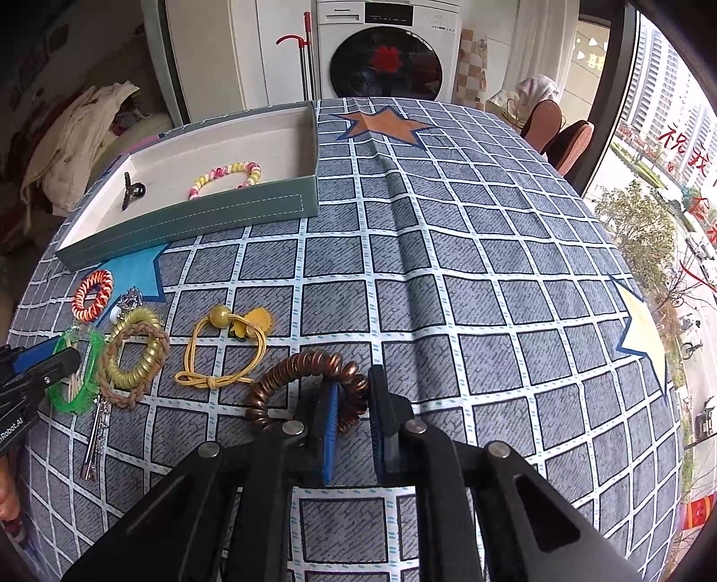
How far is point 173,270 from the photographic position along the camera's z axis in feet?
0.571

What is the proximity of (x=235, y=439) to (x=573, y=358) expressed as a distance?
203mm

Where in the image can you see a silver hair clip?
(96, 429)

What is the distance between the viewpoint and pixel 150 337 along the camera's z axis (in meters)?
0.138

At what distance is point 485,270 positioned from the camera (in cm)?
17.0

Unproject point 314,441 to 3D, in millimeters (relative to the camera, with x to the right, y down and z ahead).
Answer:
(-10, 38, 70)

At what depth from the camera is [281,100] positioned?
1031 mm

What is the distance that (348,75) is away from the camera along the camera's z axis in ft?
2.923

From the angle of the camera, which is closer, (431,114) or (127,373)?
(127,373)

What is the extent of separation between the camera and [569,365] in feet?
0.429

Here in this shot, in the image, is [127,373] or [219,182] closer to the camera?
[127,373]

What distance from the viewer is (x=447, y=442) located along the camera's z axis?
6.6cm

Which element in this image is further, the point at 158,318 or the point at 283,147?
the point at 283,147

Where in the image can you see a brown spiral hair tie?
[286,380]

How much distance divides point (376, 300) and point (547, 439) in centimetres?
12.9

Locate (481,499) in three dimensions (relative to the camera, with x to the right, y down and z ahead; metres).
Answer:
(0.034, 0.051, 0.053)

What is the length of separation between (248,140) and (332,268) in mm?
254

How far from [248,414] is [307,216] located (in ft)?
0.470

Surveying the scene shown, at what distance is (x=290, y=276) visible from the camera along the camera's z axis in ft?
0.554
